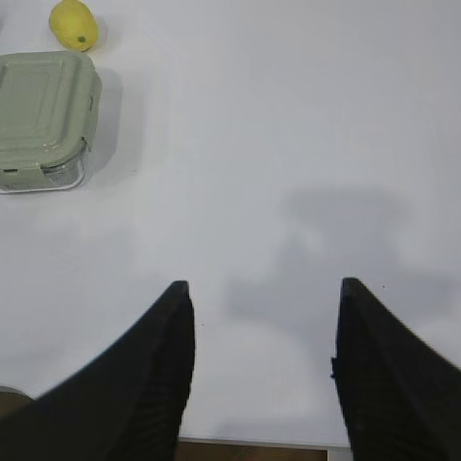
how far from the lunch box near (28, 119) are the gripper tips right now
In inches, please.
Estimated at 13 in.

